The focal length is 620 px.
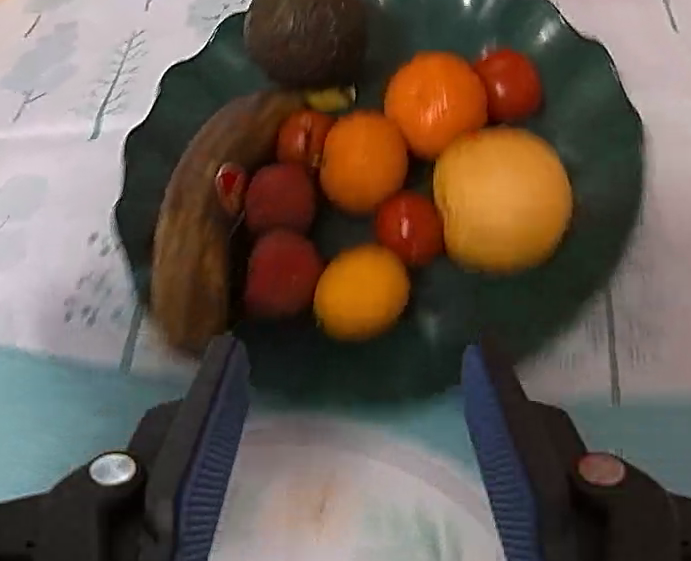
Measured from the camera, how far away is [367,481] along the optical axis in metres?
0.226

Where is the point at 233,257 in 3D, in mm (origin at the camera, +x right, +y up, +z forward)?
(-45, 9, 245)

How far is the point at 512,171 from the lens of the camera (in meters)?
0.211

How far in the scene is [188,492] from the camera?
0.082m

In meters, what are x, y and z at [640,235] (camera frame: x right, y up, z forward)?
(0.128, 0.016, 0.244)

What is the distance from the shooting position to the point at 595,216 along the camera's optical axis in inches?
9.13

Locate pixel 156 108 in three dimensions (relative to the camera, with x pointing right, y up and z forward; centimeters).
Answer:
(-10.0, 8.8, 30.1)

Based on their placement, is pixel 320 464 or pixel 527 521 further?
pixel 320 464

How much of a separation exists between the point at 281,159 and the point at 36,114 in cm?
20.4

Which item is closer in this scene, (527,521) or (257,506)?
(527,521)

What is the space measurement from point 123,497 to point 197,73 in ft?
0.908

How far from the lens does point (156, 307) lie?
8.89 inches

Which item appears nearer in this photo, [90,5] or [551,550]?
[551,550]

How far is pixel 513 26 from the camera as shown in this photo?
0.286 m

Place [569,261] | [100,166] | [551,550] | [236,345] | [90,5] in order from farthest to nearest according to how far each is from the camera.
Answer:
[90,5] > [100,166] > [569,261] > [236,345] > [551,550]

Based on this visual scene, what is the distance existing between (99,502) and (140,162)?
23.9 cm

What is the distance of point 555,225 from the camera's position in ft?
0.704

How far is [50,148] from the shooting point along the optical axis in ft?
1.117

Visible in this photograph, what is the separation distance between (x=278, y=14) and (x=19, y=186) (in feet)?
0.641

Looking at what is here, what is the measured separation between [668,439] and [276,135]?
0.213m

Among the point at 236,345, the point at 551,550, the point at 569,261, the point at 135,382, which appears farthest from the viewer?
the point at 135,382

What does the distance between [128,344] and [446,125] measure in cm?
17.3

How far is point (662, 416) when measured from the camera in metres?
0.211
